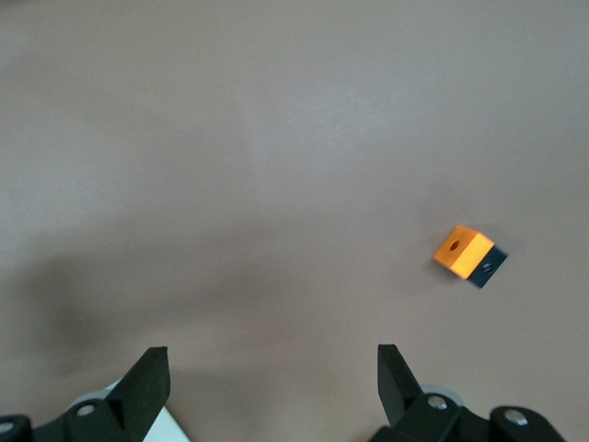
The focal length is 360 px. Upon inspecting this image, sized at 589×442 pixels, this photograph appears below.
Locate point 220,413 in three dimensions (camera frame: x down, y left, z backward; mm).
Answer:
(369, 148, -683)

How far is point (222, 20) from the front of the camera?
1.865 feet

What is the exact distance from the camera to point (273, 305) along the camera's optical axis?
64.8 cm

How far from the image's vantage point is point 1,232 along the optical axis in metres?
0.62

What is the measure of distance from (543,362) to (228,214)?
0.65 meters

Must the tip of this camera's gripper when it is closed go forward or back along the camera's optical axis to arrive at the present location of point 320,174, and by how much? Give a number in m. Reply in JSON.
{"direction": "forward", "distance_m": 0.446}

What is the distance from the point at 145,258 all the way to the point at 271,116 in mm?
333

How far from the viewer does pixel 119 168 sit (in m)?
0.61

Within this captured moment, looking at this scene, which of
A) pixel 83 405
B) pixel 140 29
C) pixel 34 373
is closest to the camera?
pixel 83 405

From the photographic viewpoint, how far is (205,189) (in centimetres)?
61.3

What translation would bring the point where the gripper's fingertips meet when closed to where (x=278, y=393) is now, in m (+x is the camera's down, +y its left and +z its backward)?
(0.267, 0.025, -0.513)

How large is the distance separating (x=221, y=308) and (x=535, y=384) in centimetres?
61.5

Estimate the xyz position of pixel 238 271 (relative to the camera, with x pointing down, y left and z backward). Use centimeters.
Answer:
(8.7, 10.4, -63.7)

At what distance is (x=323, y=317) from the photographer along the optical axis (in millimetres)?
652

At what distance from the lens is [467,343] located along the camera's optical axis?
662mm

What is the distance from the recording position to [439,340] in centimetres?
66.1

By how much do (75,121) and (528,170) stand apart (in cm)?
77.8

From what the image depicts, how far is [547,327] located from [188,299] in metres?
0.67

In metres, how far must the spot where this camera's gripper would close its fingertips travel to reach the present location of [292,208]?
0.46

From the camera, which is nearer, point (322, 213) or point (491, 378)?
point (322, 213)

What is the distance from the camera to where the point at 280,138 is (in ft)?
1.97

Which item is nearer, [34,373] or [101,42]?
[101,42]

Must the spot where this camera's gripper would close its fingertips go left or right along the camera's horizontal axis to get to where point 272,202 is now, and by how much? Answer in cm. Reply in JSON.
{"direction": "left", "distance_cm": 3.1}

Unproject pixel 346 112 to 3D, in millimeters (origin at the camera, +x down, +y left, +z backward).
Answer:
(-183, -83, -593)

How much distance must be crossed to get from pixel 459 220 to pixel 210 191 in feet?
1.44

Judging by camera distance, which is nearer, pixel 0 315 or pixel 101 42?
pixel 101 42

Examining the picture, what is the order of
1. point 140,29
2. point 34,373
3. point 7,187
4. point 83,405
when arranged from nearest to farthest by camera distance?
1. point 83,405
2. point 140,29
3. point 7,187
4. point 34,373
